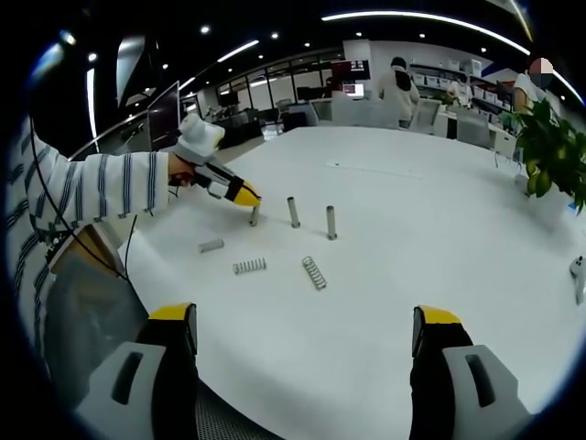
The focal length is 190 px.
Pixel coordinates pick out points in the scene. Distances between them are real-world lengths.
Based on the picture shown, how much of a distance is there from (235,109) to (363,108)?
193.17 inches

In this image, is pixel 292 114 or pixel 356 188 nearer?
pixel 356 188

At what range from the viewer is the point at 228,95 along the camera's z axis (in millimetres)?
4166

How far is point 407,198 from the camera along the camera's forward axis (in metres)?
0.372

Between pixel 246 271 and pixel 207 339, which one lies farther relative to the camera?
pixel 246 271

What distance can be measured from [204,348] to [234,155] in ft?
13.397

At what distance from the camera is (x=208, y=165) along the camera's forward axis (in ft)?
1.007

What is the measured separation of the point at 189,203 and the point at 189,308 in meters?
0.530

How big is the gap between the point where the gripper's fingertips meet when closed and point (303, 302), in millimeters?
112

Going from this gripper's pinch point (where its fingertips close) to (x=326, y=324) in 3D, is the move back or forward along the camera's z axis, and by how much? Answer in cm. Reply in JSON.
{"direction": "forward", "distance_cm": 7.7}

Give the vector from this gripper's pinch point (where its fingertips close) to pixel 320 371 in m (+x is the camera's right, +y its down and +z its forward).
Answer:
(0.017, 0.092, 0.033)

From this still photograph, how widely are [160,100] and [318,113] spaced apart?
209.5 centimetres

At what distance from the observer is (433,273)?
222 millimetres

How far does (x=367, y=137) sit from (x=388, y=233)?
26.02 inches

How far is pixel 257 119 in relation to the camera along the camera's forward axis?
4914 mm

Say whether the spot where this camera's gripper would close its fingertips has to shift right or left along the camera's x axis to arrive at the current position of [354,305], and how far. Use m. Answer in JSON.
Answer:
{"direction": "right", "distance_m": 0.062}

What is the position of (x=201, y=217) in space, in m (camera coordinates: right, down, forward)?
(-0.248, -0.016, 0.440)

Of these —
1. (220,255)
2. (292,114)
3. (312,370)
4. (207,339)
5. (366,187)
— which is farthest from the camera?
(292,114)

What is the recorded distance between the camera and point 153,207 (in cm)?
27.8

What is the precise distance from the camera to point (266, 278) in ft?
0.887

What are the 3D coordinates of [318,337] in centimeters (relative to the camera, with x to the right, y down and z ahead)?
(1.9, 12.8, 19.1)

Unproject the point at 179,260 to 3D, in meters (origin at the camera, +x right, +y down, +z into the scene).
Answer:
(-0.239, 0.073, 0.325)

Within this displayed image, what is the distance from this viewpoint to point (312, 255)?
0.293 m

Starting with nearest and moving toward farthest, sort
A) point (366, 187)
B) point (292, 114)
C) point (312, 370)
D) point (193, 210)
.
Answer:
point (312, 370) → point (366, 187) → point (193, 210) → point (292, 114)

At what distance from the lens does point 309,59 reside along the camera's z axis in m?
4.062

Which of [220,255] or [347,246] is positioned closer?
[347,246]

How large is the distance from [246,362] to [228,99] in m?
5.718
